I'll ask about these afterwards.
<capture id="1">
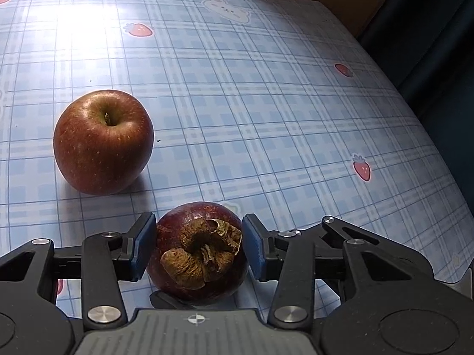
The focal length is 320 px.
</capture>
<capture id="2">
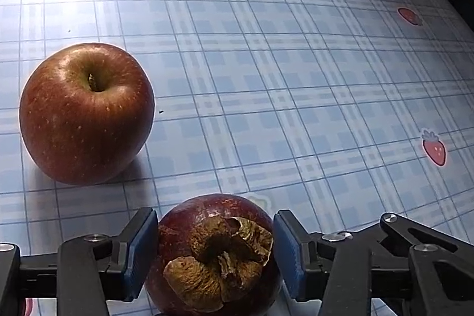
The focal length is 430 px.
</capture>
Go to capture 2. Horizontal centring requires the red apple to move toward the right.
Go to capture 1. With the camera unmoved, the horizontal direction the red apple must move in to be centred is right.
